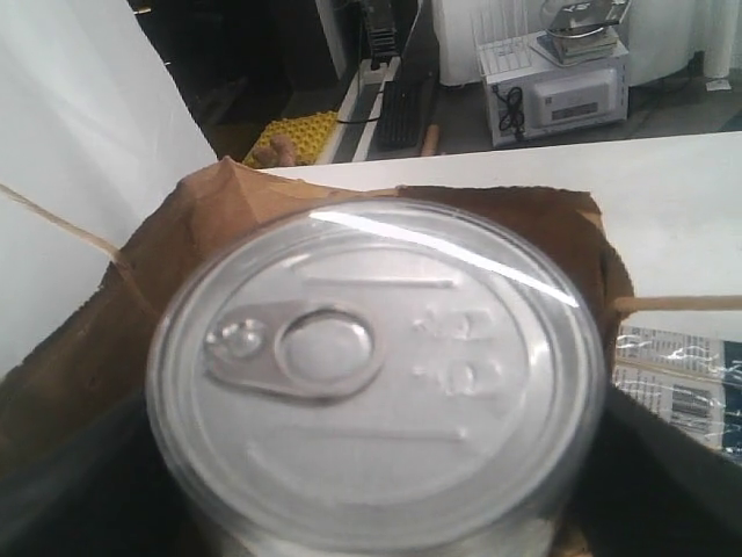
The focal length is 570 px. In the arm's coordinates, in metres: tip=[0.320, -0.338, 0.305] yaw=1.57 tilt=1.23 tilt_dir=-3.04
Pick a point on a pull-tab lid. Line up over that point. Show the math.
Pull-tab lid: pixel (377, 354)
Spot straight below the gripper: (377, 405)
Gap right in the picture: about 0.008 m
Gap up in the picture: about -0.013 m (as if seen from straight overhead; perspective puts the point's pixel above the landing spot)
Picture right, in the arm's axes = (cos(yaw), sin(yaw)) = (cos(1.57), sin(1.57)) = (0.001, 1.000)
Picture up, in the arm's axes = (-sin(yaw), cos(yaw)) = (-1.000, 0.001)
Move = gap right * picture right + gap up * picture up = 0.008 * (0.001, 1.000) + (-0.013) * (-1.000, 0.001) = (0.013, 0.008) m
New position = tip + move = (0.320, -0.338) + (0.013, 0.008) = (0.333, -0.330) m
Distance to move = sqrt(0.013^2 + 0.008^2) = 0.015 m
Already lined up (within 0.02 m)? 0.015 < 0.02, so yes
